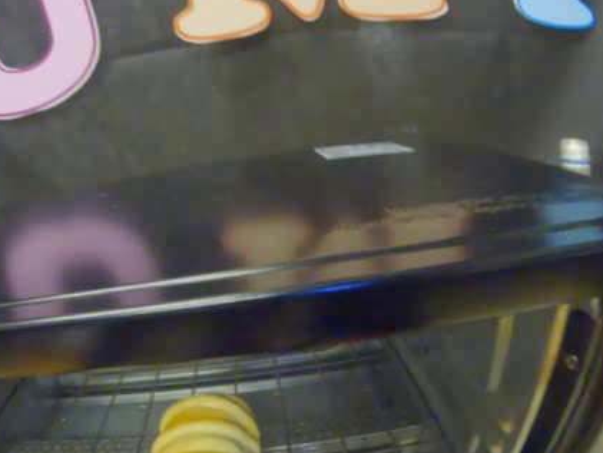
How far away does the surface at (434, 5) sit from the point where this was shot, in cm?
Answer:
I'd say 52.0 centimetres.
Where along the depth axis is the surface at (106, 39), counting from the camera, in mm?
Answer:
Close to 503 millimetres.
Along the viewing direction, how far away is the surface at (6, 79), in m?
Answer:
Roughly 0.506 metres.
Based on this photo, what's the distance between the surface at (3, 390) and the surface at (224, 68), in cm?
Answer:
It's about 46.0 centimetres.
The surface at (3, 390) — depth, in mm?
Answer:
It's roughly 222 millimetres from the lens.
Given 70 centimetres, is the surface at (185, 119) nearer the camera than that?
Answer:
Yep
